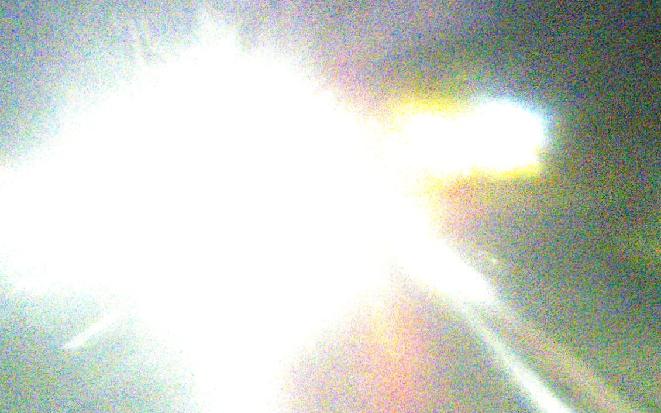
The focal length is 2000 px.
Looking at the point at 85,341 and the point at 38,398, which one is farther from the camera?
the point at 85,341

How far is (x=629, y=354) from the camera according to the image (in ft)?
47.4

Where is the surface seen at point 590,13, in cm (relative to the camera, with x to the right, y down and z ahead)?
(813, -598, 6254)

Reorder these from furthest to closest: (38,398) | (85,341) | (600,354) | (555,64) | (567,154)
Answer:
(567,154) > (555,64) > (85,341) > (600,354) > (38,398)

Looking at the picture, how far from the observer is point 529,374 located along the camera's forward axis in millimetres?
14685

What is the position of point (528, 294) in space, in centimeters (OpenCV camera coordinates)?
(703, 310, 7115)

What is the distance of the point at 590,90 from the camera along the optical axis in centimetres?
6282

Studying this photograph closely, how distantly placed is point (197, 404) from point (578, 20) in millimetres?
50876

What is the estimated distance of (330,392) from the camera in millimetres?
13407

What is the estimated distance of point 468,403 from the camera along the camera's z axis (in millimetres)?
12452

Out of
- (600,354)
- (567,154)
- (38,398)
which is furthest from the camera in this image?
(567,154)

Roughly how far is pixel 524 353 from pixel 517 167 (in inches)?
2172

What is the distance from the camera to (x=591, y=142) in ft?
206

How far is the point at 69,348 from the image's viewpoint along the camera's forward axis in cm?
1697

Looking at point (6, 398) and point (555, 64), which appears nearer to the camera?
point (6, 398)

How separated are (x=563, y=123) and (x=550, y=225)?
363cm

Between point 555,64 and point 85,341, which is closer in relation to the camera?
point 85,341

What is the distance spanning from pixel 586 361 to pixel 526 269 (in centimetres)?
4858

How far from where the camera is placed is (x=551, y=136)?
6306cm

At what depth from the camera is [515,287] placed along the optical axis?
71.2m

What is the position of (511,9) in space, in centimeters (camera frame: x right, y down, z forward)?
(642, -693, 7100)

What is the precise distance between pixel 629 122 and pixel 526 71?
11.8 ft

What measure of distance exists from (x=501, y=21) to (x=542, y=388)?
50227 mm
